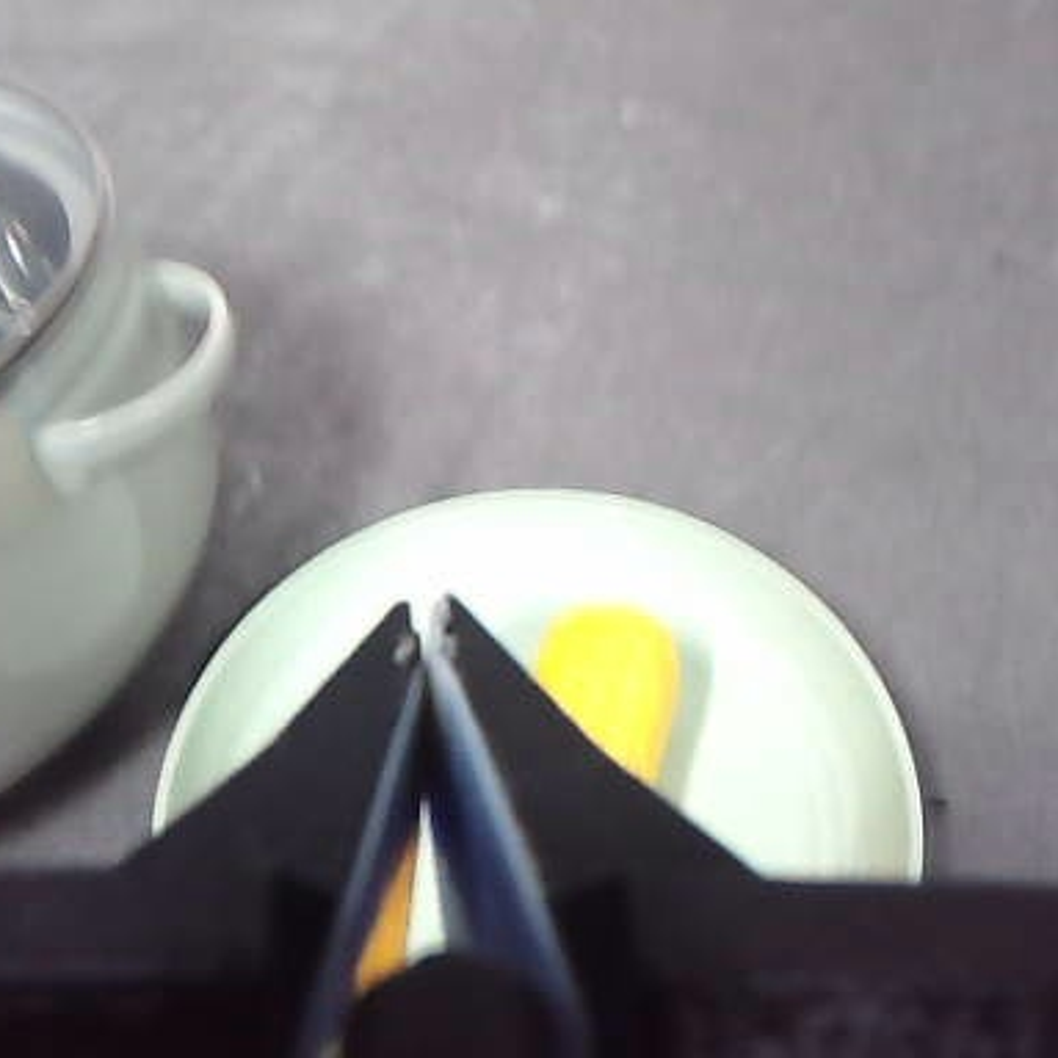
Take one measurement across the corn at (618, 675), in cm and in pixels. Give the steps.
True size ≈ 4.1 cm
Edges: (560, 616), (669, 726)
Size in pixels = √((669 - 560)² + (726 - 616)²) = 155 px
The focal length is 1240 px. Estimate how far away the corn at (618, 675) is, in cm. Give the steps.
Distance = focal length · true size / size in pixels = 1240 · 4.1 / 155 = 32.8 cm
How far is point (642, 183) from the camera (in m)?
0.563
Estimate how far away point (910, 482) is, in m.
0.417
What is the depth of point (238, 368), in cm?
50.8
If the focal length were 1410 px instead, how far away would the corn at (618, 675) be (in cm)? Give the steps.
Distance = focal length · true size / size in pixels = 1410 · 4.1 / 155 = 37.3 cm
